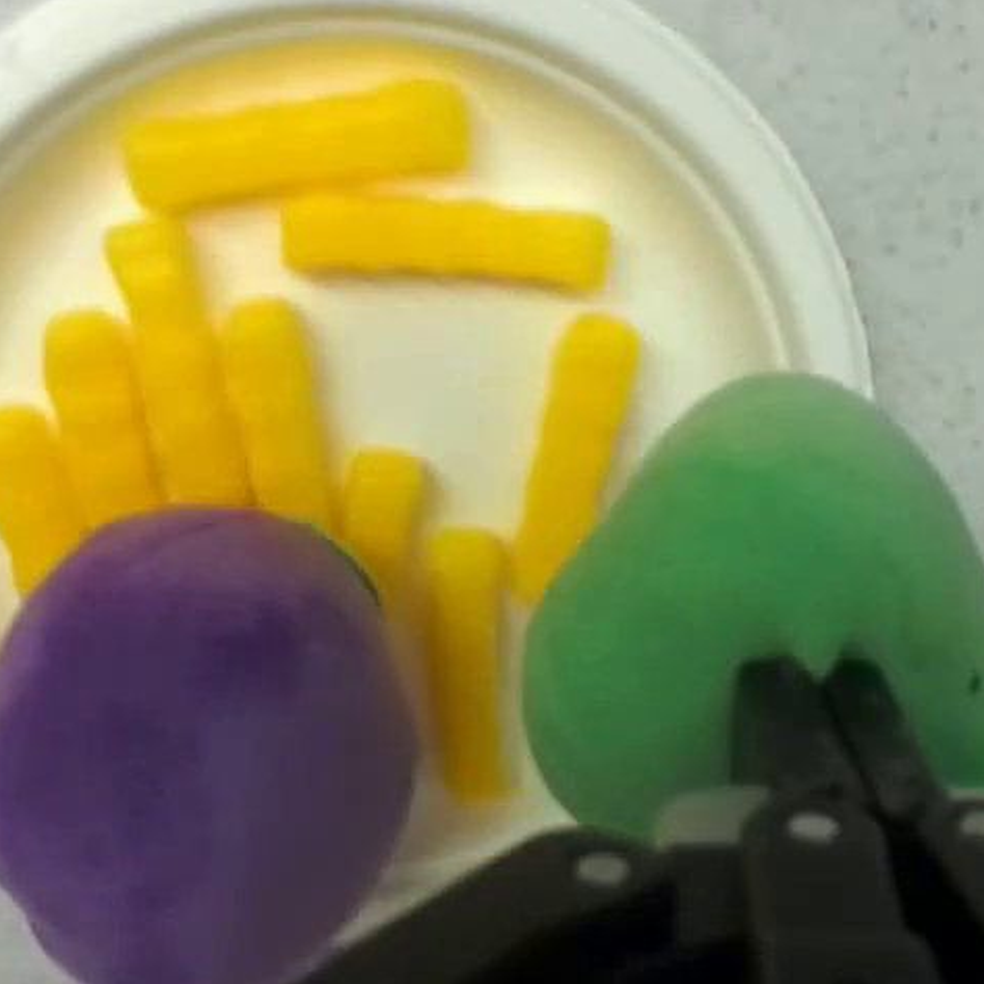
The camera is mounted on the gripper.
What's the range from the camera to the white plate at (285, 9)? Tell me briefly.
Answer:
8.7 in from the camera.
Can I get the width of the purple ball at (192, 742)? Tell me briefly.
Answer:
Around 2.6 in across.
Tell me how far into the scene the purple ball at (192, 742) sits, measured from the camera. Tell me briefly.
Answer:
8.1 in or so.
